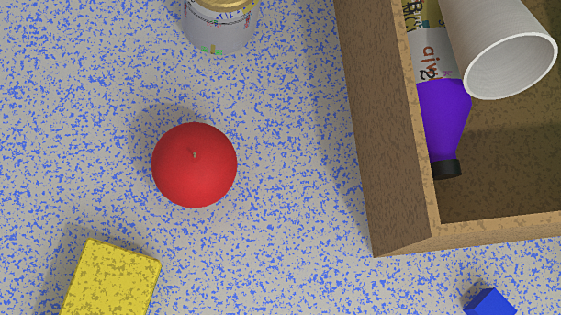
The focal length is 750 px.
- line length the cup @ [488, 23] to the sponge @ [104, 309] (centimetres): 38.5
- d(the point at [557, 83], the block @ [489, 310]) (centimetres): 24.1
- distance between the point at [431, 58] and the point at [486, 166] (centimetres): 12.8
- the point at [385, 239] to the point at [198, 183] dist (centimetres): 16.6
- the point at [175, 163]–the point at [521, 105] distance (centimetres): 34.7
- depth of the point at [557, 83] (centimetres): 75.2
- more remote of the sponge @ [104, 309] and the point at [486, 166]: point at [486, 166]
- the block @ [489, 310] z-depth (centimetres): 66.8
